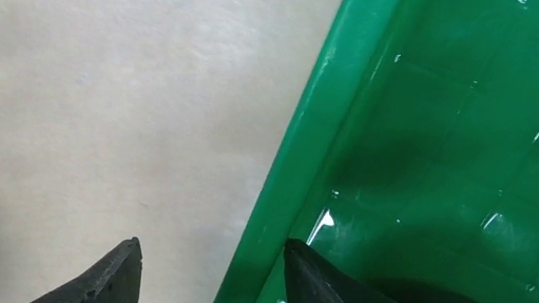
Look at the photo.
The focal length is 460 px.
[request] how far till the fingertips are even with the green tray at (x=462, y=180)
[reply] 1.0 inches
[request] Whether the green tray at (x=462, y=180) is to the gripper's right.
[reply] yes
